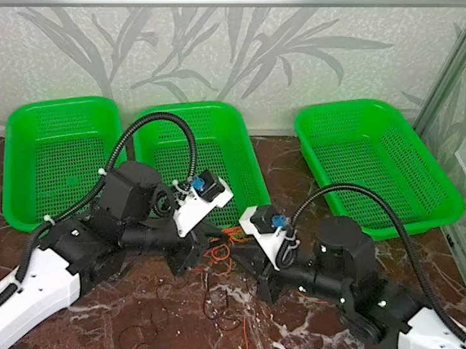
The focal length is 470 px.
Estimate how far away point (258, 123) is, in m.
1.258
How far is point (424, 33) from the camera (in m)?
1.063
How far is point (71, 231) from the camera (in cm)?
56.3
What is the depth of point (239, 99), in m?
1.204
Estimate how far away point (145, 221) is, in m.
0.619
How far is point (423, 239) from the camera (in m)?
1.037
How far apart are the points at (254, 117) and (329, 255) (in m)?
0.685
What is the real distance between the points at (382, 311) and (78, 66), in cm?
84.1
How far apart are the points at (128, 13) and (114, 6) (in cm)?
3.4
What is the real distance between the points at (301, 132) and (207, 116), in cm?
23.3
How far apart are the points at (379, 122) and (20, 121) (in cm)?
89.3
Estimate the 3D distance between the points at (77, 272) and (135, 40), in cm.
69.1
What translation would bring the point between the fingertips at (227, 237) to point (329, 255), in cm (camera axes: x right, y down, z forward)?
11.4, 0.8, -12.3
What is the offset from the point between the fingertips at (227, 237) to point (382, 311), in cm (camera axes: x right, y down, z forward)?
17.0, 7.1, -15.0
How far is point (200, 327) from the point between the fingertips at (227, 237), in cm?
27.0
